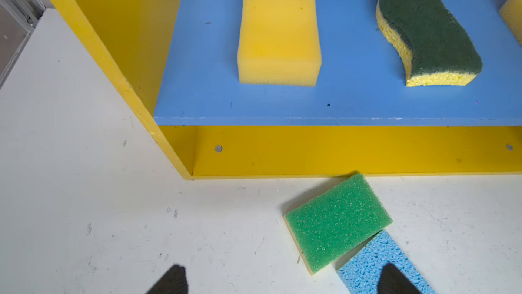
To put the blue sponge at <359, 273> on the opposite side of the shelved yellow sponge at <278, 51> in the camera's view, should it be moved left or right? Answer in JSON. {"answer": "left"}
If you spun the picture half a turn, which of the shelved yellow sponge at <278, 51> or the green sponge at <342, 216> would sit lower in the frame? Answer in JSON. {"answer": "the shelved yellow sponge"}
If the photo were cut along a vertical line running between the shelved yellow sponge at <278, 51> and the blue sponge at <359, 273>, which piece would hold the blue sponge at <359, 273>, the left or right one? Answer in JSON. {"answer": "right"}
